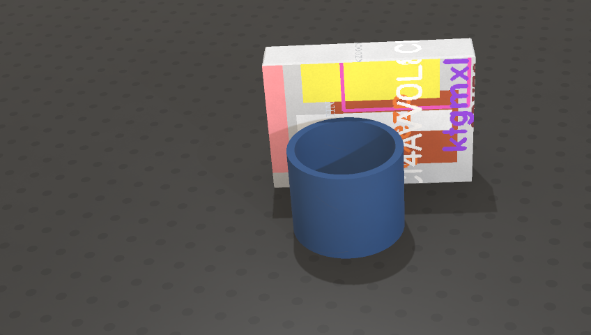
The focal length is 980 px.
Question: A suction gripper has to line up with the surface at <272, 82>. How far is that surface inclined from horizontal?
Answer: 90 degrees.

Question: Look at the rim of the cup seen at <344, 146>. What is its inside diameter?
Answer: 1.8 inches.

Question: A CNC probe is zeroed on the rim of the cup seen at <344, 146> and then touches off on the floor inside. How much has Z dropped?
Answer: 1.4 inches.

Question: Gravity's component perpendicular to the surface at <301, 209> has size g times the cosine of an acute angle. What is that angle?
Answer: 90 degrees.

